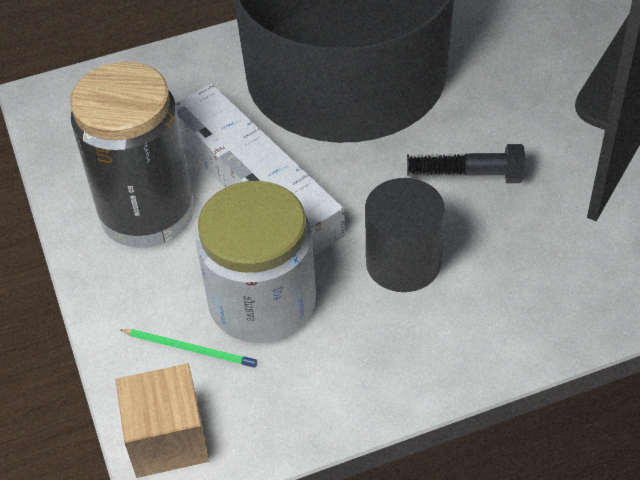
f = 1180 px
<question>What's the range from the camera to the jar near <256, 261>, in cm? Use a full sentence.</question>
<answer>The jar near <256, 261> is at a depth of 86.4 centimetres.</answer>
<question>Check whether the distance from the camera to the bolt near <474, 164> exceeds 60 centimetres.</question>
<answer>yes</answer>
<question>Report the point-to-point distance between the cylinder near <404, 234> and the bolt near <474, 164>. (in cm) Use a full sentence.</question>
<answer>The straight-line distance between the cylinder near <404, 234> and the bolt near <474, 164> is 14.2 centimetres.</answer>
